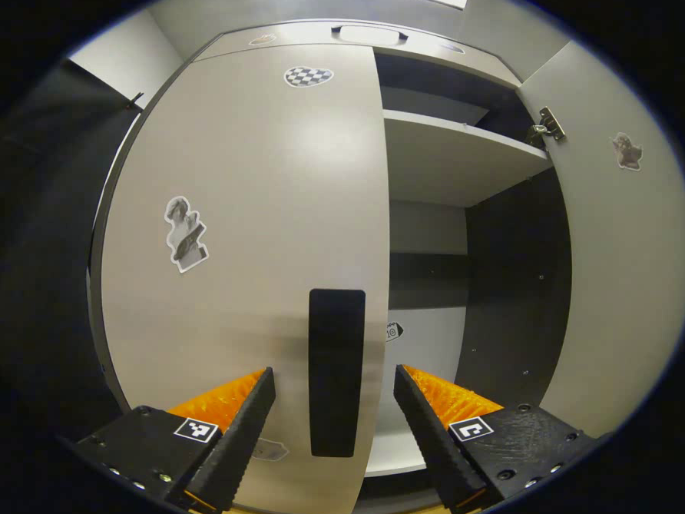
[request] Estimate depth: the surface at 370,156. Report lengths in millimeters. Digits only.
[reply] 163
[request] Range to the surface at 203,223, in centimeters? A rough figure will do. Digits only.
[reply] 15
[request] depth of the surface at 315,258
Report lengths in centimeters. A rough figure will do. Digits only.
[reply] 15
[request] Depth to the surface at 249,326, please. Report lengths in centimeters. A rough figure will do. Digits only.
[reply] 14
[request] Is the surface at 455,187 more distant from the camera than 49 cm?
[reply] Nope.
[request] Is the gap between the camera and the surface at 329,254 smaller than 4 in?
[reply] Nope.
